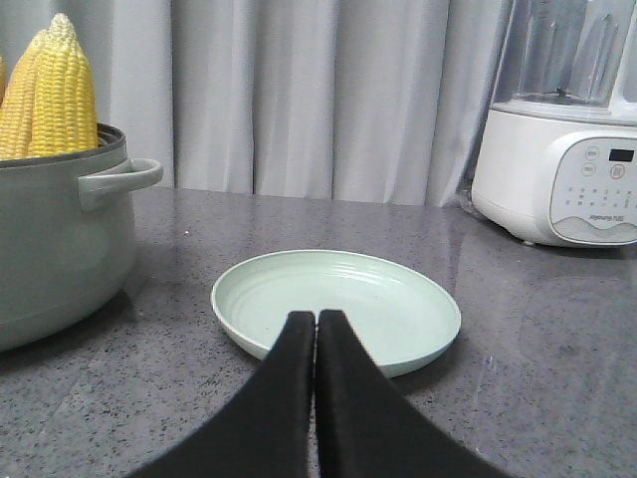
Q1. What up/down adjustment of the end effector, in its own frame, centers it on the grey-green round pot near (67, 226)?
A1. 1.9 inches down

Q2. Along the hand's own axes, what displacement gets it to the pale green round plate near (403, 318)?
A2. 2.9 inches to the right, 6.0 inches down, 10.0 inches forward

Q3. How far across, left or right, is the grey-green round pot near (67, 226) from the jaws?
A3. 6.4 inches to the left

